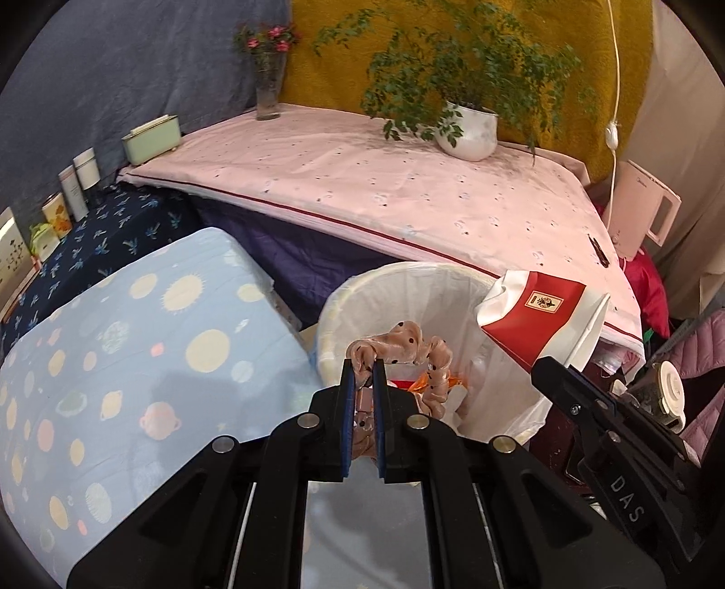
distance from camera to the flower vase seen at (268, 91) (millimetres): 806
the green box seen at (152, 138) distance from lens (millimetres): 565
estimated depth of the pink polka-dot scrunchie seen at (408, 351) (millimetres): 132
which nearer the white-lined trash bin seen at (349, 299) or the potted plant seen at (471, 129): white-lined trash bin
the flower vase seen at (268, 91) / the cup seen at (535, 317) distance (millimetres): 1122
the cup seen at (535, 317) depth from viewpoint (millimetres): 155
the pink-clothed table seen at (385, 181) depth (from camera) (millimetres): 469
